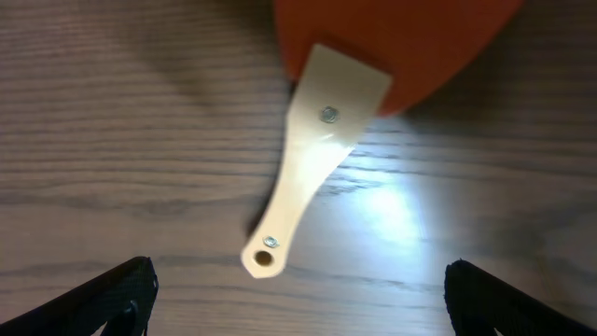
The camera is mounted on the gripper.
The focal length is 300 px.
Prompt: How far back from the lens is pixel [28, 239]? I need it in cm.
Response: Pixel [28, 239] sits about 21.2 centimeters away.

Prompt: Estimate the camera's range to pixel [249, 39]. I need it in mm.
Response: Pixel [249, 39] sits about 138 millimeters away.

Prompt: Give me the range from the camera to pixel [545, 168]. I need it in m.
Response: Pixel [545, 168] sits about 0.142 meters away.

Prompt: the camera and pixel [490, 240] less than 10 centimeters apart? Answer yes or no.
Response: no

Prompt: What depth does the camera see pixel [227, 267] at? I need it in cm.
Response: That's 19.5 centimeters.

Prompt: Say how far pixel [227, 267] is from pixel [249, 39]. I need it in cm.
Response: I get 13.7 centimeters.

